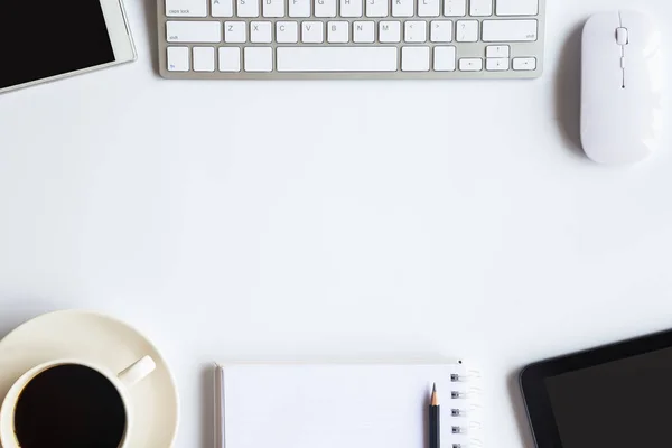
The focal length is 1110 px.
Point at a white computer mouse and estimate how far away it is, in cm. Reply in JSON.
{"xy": [621, 87], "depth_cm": 82.1}
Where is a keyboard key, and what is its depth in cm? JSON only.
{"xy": [337, 58], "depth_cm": 83.2}
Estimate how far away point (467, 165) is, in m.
0.851
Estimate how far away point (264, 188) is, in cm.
85.1
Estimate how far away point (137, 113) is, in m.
0.848
